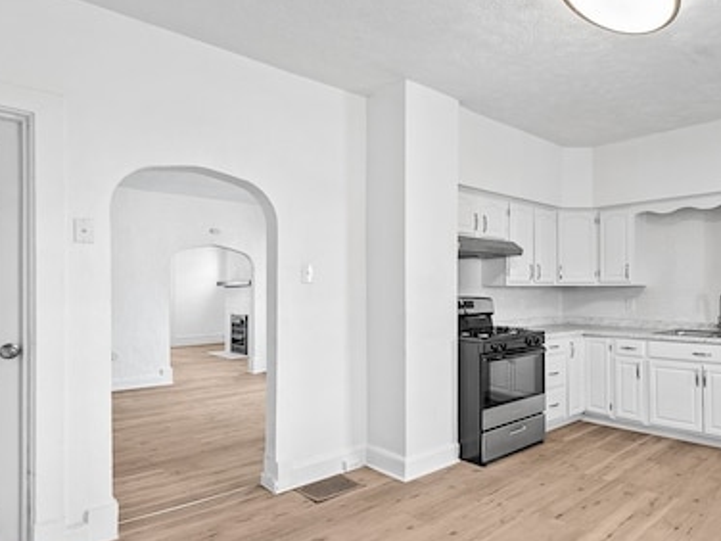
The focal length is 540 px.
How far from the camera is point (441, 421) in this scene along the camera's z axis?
3.79 m

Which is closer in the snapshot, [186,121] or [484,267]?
[186,121]

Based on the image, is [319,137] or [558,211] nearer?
[319,137]

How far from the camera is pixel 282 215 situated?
3.61 m

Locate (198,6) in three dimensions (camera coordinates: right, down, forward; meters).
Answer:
(-0.77, -1.30, 2.96)

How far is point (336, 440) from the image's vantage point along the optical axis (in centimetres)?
378

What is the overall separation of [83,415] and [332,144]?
2.17 metres

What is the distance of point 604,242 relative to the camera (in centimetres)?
502

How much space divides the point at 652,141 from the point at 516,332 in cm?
223

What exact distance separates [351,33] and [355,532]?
106 inches

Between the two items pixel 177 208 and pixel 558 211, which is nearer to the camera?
pixel 558 211

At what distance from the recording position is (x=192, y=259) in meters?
13.6

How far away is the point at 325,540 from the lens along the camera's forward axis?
9.11 feet

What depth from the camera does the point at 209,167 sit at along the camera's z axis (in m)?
3.34

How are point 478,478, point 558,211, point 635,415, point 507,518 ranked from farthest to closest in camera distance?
point 558,211 > point 635,415 > point 478,478 > point 507,518

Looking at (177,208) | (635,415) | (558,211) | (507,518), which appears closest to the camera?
(507,518)

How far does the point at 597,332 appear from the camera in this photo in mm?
4652

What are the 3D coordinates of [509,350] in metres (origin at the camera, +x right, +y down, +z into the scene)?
(1.15, 0.62, 4.00)

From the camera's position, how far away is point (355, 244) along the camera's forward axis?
155 inches

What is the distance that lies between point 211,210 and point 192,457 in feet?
16.1

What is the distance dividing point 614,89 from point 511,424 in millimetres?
2550

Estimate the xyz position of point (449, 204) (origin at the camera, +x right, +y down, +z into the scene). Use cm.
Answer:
(67, -48, 393)

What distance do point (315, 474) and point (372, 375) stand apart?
0.76m
